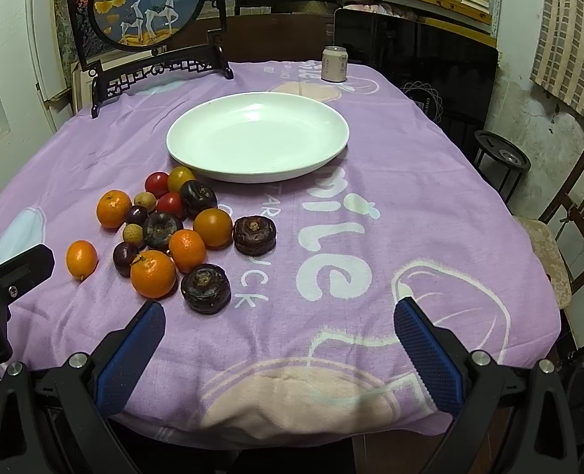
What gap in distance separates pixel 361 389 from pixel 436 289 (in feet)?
0.365

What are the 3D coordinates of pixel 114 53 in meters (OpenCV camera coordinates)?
(-0.941, -0.969, 0.980)

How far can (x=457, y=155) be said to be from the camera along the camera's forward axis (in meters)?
0.373

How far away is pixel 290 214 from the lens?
0.934ft

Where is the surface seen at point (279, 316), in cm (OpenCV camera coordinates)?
(-0.9, 6.1, 20.5)

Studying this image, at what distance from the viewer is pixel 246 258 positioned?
247 mm

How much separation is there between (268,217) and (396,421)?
22.3cm

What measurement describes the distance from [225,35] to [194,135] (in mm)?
1088

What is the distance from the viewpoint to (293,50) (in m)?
1.114

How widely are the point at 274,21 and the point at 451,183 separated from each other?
1.219 m

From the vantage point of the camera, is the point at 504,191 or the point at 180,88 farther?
the point at 504,191

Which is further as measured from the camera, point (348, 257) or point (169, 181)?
point (169, 181)

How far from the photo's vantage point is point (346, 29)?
986 mm

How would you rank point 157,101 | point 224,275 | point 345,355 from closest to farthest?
1. point 345,355
2. point 224,275
3. point 157,101

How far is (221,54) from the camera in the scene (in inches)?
23.38

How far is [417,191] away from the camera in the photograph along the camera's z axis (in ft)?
1.021

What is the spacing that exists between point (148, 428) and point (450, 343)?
0.208 m

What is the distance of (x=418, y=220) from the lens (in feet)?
0.911

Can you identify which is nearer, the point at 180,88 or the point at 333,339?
the point at 333,339

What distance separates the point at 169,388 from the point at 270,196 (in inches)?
8.66

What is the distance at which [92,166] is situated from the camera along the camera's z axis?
0.339 m

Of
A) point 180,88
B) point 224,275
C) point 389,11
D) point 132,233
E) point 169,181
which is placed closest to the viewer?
point 224,275

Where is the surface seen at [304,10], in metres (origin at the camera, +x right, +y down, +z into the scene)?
(0.075, -1.122, 1.023)
